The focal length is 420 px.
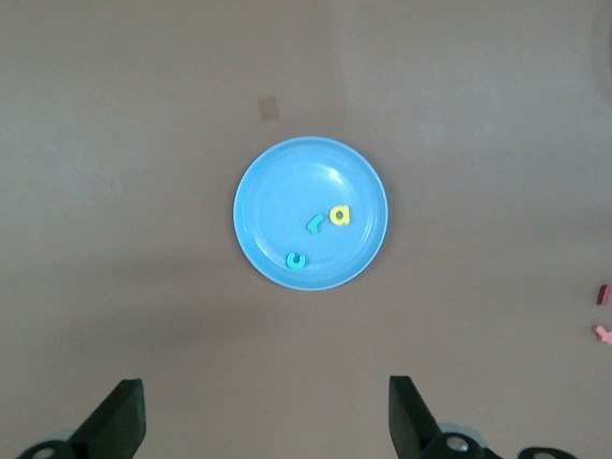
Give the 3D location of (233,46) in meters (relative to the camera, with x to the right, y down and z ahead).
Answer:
(-0.093, -0.235, 0.529)

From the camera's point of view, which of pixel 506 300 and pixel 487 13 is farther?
pixel 506 300

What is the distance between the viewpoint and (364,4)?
523 mm

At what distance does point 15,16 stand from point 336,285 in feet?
1.781

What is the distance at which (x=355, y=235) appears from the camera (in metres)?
0.553

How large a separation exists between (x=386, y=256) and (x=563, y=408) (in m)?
0.337

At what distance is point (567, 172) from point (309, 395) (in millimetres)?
461

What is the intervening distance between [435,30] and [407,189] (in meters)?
0.204

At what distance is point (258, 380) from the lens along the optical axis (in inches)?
23.08

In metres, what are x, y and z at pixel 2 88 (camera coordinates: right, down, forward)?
(-0.402, -0.187, 0.535)

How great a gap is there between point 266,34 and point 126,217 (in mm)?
304

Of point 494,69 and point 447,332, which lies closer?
point 494,69

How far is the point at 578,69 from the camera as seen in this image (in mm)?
532

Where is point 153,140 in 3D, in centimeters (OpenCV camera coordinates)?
(-20.2, -11.8, 54.4)

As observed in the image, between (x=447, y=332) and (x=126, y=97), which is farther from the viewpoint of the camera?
(x=447, y=332)

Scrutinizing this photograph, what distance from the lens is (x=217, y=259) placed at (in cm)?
56.4

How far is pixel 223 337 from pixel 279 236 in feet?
0.543

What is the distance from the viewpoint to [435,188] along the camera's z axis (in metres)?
0.552

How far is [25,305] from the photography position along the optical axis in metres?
0.573

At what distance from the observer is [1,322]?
0.576 meters

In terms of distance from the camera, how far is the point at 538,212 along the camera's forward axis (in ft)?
1.823
